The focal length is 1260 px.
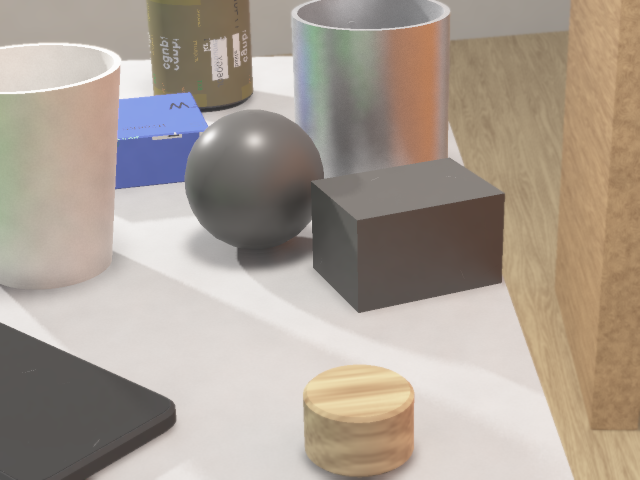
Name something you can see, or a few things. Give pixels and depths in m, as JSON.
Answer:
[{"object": "block", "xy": [407, 233], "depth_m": 0.538}, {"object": "ball", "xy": [252, 179], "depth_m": 0.568}]

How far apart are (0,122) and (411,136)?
8.35 inches

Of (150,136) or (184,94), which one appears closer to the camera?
(150,136)

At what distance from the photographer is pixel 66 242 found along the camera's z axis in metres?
0.56

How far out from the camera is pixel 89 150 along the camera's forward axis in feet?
1.81

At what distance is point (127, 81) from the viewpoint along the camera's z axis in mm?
881

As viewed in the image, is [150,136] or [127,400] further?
[150,136]

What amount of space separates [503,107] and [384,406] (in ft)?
10.56

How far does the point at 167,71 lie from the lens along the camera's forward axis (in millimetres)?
803

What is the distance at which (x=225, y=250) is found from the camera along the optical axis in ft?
2.00

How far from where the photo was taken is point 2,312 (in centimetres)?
55.2

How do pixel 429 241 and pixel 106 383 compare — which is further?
pixel 429 241

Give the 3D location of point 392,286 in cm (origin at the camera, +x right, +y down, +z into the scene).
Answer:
(3.1, 2.0, 54.5)

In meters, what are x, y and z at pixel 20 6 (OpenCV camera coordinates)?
(-0.933, -0.727, 3.915)

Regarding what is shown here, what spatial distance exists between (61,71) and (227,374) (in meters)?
0.19

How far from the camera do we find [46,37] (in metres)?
3.97

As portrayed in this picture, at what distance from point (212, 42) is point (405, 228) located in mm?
299

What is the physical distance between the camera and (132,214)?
2.144ft
